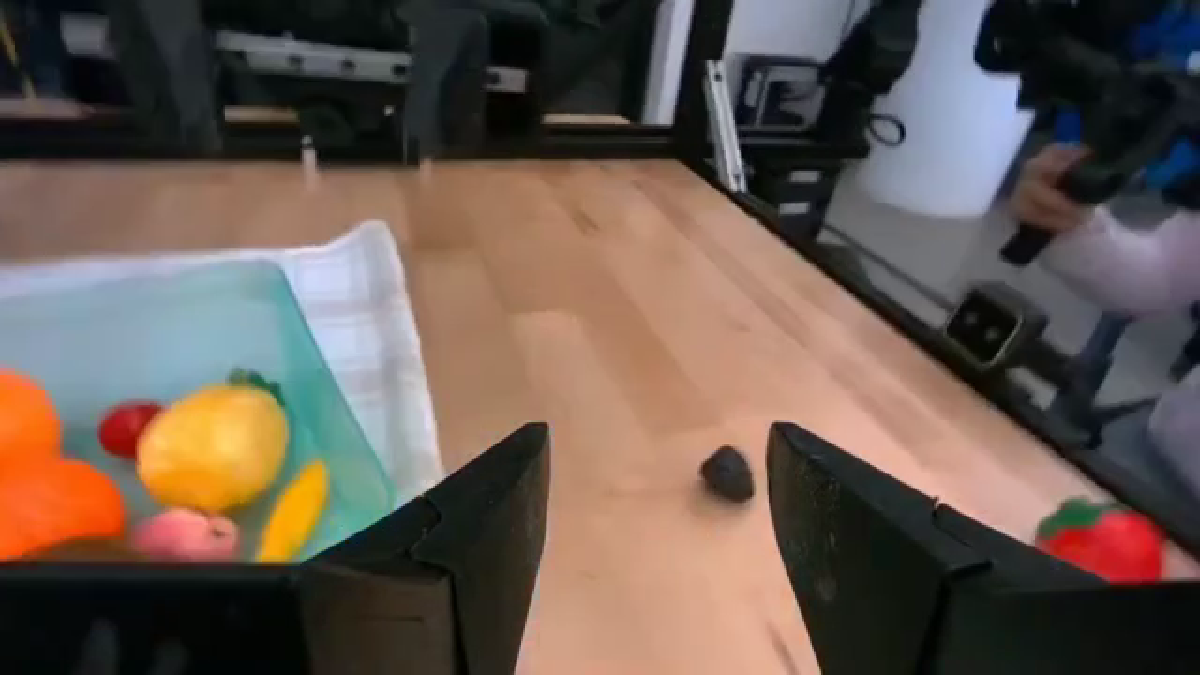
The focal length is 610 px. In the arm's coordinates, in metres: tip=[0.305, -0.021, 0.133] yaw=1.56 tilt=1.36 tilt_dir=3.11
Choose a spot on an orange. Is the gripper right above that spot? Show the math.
Orange: at (30, 428)
Spot straight below the gripper: below the image
Offset right in the image ≈ -0.223 m
Offset up in the image ≈ 0.094 m
Image right, in the arm's axes = (cos(yaw), sin(yaw)) = (cos(1.56), sin(1.56)) = (0.011, 1.000)
Image up, in the arm's axes = (-sin(yaw), cos(yaw)) = (-1.000, 0.011)
Move = offset right × image right + offset up × image up = -0.223 × (0.011, 1.000) + 0.094 × (-1.000, 0.011) = (-0.096, -0.222) m
Goal = tip + move = (0.305, -0.021) + (-0.096, -0.222) = (0.209, -0.243) m
Length of the move = √((-0.096)² + (-0.222)²) = 0.242 m
Lined up (within 0.02 m)? 0.242 ≥ 0.02, so no
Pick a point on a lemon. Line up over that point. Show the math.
Lemon: at (214, 439)
Spot straight below the gripper: below the image
Offset right in the image ≈ -0.150 m
Offset up in the image ≈ 0.089 m
Image right, in the arm's axes = (cos(yaw), sin(yaw)) = (cos(1.56), sin(1.56)) = (0.011, 1.000)
Image up, in the arm's axes = (-sin(yaw), cos(yaw)) = (-1.000, 0.011)
Move = offset right × image right + offset up × image up = -0.150 × (0.011, 1.000) + 0.089 × (-1.000, 0.011) = (-0.091, -0.149) m
Goal = tip + move = (0.305, -0.021) + (-0.091, -0.149) = (0.214, -0.170) m
Length of the move = √((-0.091)² + (-0.149)²) = 0.175 m
Lined up before the move (within 0.02 m)? 0.175 ≥ 0.02, so no
